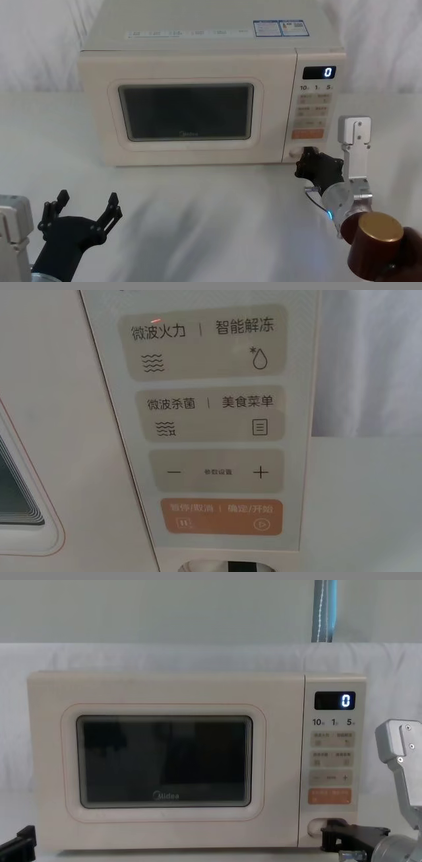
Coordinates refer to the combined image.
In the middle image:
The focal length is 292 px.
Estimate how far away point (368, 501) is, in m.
0.279
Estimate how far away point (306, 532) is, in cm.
25.2
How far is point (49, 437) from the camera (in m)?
0.131
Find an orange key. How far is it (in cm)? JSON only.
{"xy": [222, 515], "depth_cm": 14.3}
